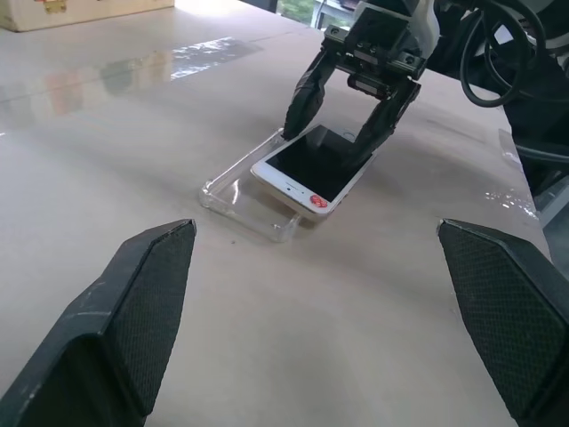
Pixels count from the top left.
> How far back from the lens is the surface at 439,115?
422 millimeters.
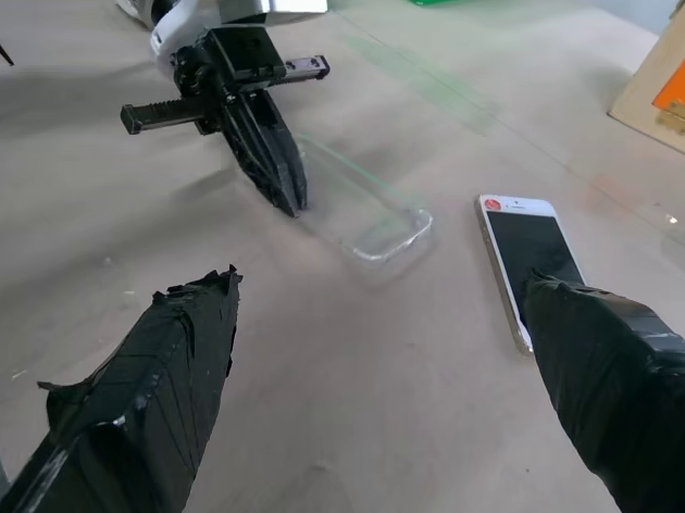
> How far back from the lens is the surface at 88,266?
212 millimeters.
